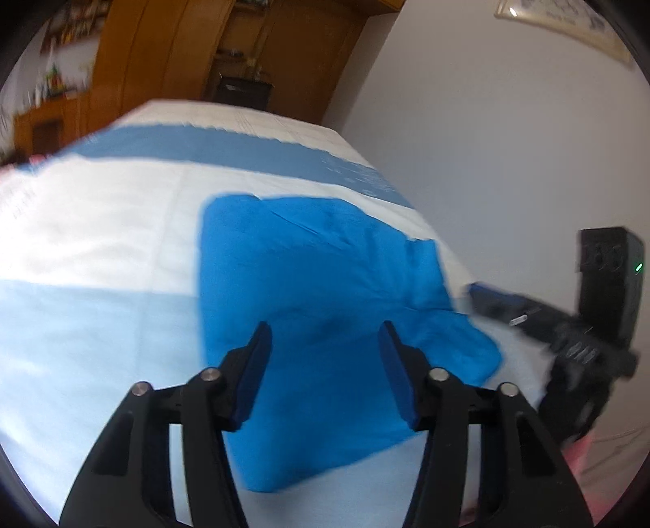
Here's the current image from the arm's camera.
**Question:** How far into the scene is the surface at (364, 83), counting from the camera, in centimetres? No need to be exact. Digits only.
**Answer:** 188

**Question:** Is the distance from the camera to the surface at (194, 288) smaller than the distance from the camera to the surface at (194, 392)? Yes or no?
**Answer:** no

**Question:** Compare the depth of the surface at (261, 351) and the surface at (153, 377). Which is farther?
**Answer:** surface at (153, 377)

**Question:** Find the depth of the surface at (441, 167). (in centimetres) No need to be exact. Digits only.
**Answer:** 120

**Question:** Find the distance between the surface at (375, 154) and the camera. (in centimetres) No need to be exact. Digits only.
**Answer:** 175

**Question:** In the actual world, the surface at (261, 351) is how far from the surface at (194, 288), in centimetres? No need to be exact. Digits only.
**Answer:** 18

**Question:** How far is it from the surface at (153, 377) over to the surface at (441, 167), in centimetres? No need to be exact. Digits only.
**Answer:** 147

